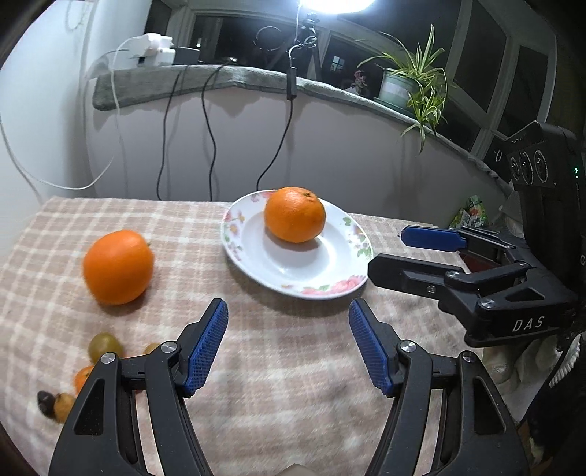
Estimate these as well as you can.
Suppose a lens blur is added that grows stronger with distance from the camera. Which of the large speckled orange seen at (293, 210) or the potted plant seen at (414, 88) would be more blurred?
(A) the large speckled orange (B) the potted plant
B
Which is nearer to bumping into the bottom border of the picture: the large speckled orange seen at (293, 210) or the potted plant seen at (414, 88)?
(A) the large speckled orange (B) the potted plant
A
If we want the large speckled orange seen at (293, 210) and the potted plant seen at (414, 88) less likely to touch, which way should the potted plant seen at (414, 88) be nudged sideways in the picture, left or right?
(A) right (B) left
A
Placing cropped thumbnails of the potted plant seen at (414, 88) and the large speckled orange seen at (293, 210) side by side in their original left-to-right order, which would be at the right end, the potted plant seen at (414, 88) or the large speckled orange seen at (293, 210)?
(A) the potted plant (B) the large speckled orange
A
